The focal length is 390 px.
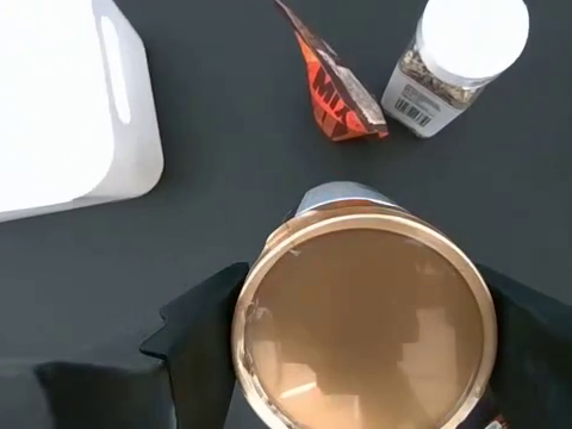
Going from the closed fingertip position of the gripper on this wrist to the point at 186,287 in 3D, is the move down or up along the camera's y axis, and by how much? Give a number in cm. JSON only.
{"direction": "down", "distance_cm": 3.2}

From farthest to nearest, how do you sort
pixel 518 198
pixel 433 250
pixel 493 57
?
pixel 518 198 → pixel 493 57 → pixel 433 250

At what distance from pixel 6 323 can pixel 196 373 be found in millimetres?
297

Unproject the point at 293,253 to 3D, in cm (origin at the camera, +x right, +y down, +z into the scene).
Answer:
(0.2, 0.8, 7.8)

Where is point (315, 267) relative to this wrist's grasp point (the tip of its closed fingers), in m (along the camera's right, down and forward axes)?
(-0.015, -0.009, -0.030)

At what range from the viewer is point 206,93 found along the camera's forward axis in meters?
0.279

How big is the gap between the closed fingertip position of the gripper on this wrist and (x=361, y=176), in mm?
166

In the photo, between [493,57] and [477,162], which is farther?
[477,162]

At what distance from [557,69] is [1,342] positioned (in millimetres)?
438

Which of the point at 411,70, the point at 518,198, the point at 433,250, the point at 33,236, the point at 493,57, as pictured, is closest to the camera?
the point at 433,250

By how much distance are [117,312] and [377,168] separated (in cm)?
21.0

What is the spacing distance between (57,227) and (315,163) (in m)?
0.189

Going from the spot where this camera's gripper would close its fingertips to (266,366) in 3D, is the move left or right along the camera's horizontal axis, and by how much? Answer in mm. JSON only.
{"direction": "left", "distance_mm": 25}

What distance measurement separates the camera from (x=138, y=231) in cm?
28.4

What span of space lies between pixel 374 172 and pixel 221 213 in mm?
111

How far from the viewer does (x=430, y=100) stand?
195 mm

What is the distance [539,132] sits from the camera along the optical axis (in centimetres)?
24.9

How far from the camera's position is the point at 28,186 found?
0.230m

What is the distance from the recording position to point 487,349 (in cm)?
7.7

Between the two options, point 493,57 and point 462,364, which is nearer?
point 462,364

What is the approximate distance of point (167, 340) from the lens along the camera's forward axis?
2.56 inches

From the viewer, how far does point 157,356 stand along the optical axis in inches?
2.36

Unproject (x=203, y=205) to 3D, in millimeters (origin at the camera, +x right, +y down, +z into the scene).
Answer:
(-57, -6, 278)

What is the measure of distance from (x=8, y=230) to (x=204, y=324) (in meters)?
0.290

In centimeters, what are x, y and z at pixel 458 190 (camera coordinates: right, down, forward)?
(11.9, -1.7, 25.6)

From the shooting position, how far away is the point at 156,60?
284 mm

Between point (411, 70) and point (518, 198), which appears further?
point (518, 198)
